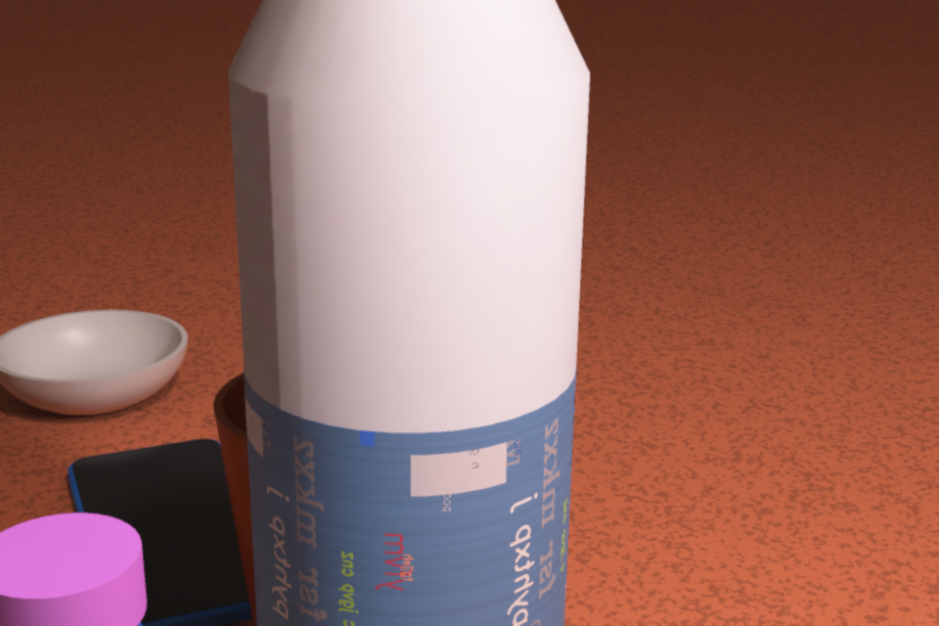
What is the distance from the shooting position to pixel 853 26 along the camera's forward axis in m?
2.071

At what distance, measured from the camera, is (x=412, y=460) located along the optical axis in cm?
30.2

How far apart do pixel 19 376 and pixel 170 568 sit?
175mm

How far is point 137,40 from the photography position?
1835 millimetres

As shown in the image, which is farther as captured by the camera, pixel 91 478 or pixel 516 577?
pixel 91 478

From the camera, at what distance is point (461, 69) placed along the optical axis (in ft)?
0.904

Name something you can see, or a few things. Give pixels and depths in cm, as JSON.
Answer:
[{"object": "phone", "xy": [173, 527], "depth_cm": 54.4}]

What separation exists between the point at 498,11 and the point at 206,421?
423mm

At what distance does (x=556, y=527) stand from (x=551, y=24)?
0.130 metres

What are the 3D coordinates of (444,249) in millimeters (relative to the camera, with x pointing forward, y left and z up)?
(285, 6, 14)

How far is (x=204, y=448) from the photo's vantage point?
0.614m

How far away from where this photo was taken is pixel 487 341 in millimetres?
297

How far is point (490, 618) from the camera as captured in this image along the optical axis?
325 mm

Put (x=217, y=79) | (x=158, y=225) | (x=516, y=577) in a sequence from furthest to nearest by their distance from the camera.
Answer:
(x=217, y=79) → (x=158, y=225) → (x=516, y=577)

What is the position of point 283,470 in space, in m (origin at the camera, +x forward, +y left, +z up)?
(0.317, 0.046, -0.039)

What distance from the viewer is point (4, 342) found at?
68.2 centimetres

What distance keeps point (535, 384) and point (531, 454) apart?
0.73 inches

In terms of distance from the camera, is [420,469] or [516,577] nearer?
[420,469]
